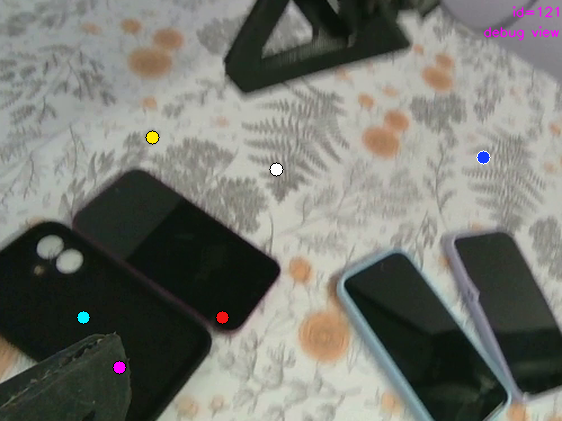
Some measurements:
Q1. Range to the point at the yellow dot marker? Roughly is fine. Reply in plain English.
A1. The picture puts the point at the yellow dot marker at a depth of 0.44 m.

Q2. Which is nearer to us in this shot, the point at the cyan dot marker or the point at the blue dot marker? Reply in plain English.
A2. Checking the point at the cyan dot marker against the point at the blue dot marker, the one with less depth is the point at the cyan dot marker.

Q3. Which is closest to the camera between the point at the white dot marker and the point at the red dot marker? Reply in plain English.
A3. Of the point at the white dot marker and the point at the red dot marker, the lower depth value goes to the point at the red dot marker.

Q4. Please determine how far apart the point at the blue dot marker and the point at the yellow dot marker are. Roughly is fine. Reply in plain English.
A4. Measured in 3D, the distance from the point at the blue dot marker to the point at the yellow dot marker is 0.34 m.

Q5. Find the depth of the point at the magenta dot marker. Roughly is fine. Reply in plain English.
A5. The point at the magenta dot marker sits 0.10 m from the camera.

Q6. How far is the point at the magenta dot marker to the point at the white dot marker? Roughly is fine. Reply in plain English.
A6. The direct distance between the point at the magenta dot marker and the point at the white dot marker works out to 0.35 m.

